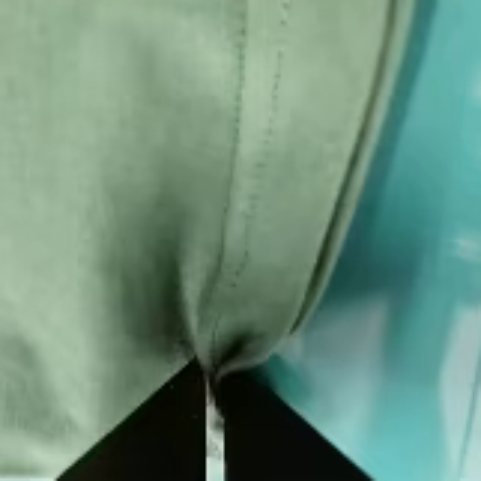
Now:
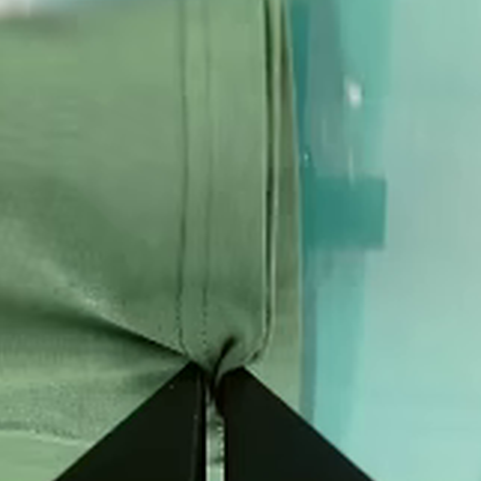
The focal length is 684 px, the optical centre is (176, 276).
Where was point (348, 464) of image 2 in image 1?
on the gripper
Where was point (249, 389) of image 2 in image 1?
on the gripper
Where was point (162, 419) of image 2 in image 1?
on the gripper
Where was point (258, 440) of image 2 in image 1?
on the gripper
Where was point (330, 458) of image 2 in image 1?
on the gripper
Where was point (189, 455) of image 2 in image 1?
on the gripper
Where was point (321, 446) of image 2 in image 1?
on the gripper
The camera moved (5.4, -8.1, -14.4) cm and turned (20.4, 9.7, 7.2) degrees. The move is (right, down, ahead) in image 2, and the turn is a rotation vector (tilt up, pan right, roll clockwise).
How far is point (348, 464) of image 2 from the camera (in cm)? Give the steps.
Same point in image 1: it moves with the camera, so can't triangulate
Depth ~ 11.3 cm
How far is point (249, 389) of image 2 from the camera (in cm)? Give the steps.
Same point in image 1: it moves with the camera, so can't triangulate
Depth ~ 14.7 cm
